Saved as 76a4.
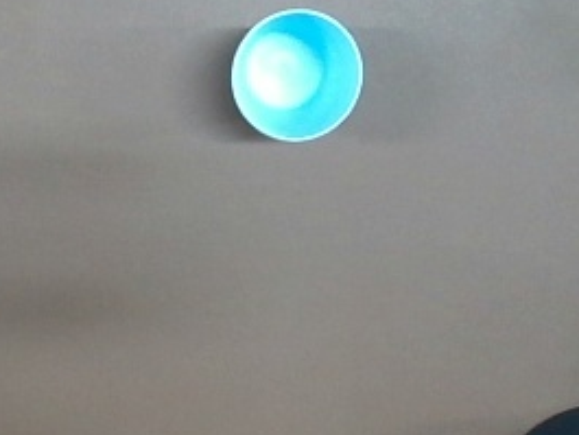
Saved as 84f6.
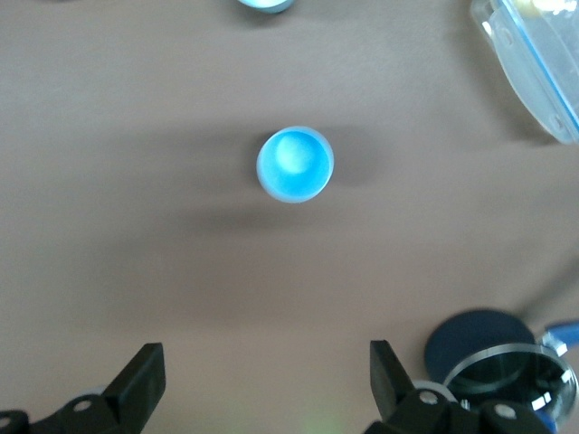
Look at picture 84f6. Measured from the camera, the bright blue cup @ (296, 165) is 41.2 centimeters away.
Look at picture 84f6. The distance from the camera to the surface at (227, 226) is 48.0 centimeters.
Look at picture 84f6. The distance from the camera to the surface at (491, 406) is 9.9 centimeters.
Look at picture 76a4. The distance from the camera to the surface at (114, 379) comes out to 61.6 centimeters.
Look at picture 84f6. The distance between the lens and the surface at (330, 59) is 40.3 centimeters.
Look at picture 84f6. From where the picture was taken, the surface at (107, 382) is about 58.9 centimeters away.
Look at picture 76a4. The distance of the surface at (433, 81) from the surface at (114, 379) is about 31.1 centimeters.
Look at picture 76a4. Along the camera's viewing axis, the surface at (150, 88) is 57.6 centimeters out.
